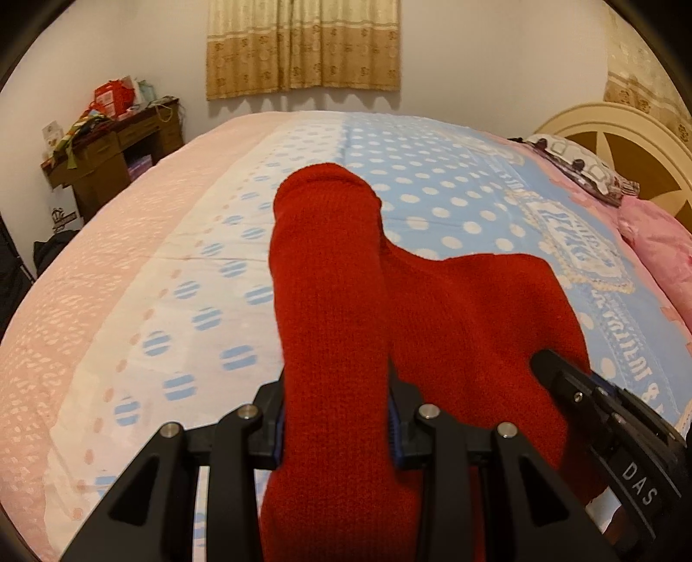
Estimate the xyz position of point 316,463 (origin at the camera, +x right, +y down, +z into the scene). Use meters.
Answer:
(-0.007, 0.050, 0.068)

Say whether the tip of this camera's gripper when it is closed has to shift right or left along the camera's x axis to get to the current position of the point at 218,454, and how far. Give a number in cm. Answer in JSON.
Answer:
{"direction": "left", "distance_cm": 3.2}

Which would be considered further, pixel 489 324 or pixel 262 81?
pixel 262 81

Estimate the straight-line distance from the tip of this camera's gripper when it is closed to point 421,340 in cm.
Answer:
4.6

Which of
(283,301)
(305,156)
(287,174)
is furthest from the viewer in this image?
(305,156)

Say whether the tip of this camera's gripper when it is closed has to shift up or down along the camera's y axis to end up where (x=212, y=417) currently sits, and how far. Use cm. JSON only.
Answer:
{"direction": "down", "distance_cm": 5.7}

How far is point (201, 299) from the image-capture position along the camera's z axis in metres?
0.246

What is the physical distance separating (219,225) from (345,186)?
0.850 ft

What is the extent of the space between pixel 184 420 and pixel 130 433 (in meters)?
0.058

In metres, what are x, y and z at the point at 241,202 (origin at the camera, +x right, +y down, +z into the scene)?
(-0.156, -0.148, 0.385)

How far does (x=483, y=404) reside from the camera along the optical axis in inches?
4.38

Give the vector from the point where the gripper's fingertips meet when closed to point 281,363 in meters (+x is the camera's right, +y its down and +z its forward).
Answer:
(-0.045, 0.020, 0.073)

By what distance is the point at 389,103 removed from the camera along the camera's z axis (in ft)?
5.498

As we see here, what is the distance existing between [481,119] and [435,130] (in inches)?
55.29

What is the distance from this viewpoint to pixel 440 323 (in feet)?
0.457

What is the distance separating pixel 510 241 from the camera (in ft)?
1.085

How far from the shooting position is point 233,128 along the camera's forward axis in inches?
32.32

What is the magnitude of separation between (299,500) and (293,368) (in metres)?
0.046

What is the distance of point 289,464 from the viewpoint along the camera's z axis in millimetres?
68

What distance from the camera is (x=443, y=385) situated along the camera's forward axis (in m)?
0.120

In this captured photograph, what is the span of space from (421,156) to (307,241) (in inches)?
23.35

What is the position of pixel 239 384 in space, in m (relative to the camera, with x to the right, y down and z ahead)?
(-0.077, 0.069, 0.188)

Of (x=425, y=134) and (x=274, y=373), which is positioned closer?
(x=274, y=373)

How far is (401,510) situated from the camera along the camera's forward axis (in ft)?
0.208

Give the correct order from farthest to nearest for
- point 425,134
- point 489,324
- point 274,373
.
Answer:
1. point 425,134
2. point 274,373
3. point 489,324

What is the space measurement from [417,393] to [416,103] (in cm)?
228.6

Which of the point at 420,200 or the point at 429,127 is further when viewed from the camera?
the point at 429,127
